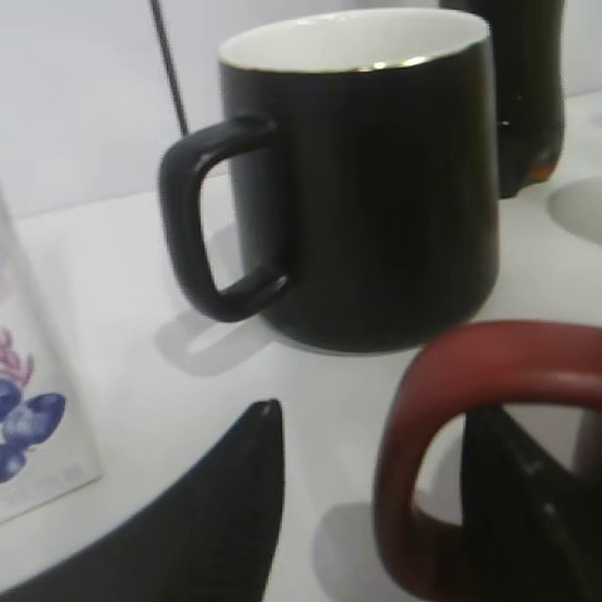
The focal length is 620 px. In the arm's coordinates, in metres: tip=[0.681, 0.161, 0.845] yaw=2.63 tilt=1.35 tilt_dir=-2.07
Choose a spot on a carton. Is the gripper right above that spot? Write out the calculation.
Carton: at (5, 375)
Spot straight below the gripper: (380, 549)
Gap right in the image ≈ -0.078 m
Gap up in the image ≈ 0.018 m
Image right, in the arm's axes = (cos(yaw), sin(yaw)) = (cos(2.63), sin(2.63)) = (-0.872, 0.490)
Image up, in the arm's axes = (-sin(yaw), cos(yaw)) = (-0.490, -0.872)
Move = gap right × image right + gap up × image up = -0.078 × (-0.872, 0.490) + 0.018 × (-0.490, -0.872) = (0.059, -0.054) m
Target = tip + move = (0.681, 0.161) + (0.059, -0.054) = (0.740, 0.107) m
Length of the move = √(0.059² + (-0.054)²) = 0.080 m
Lined up (within 0.02 m)? 0.080 ≥ 0.02, so no
